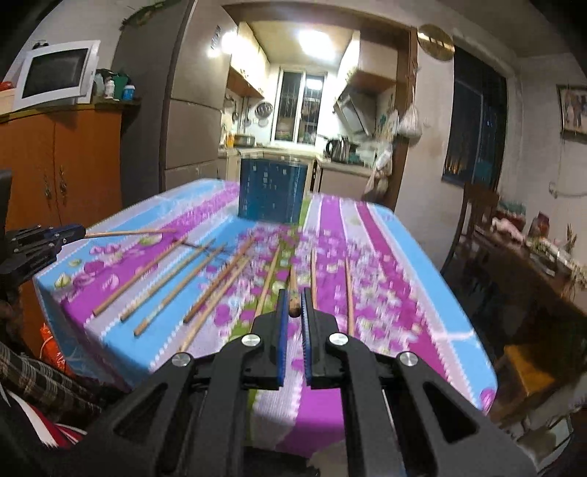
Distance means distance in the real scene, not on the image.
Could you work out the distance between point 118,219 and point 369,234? 2.0 feet.
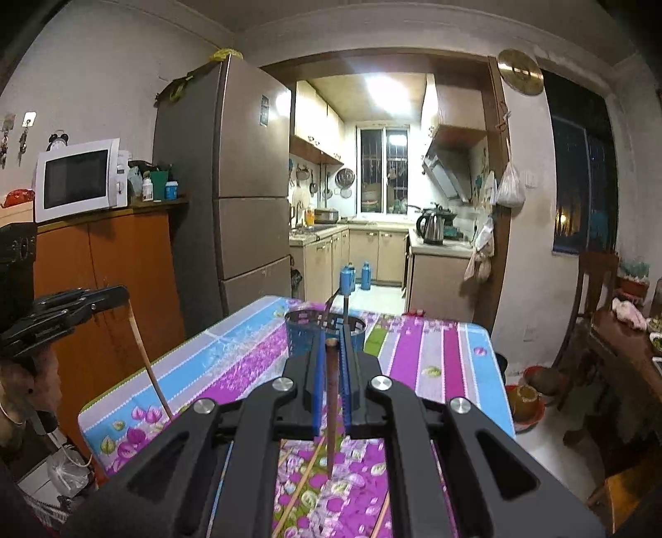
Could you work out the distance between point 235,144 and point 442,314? 5.6 feet.
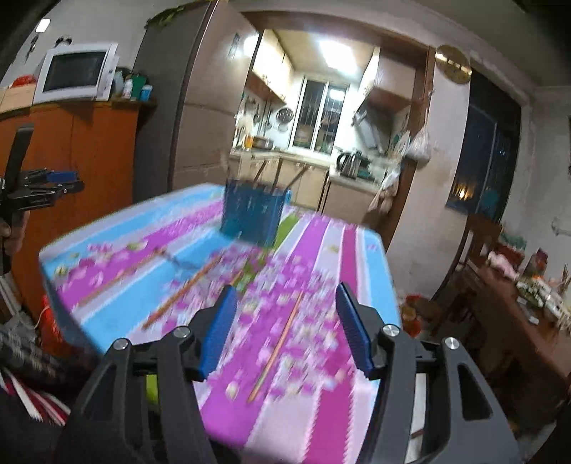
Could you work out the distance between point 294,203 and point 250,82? 6.4 feet.
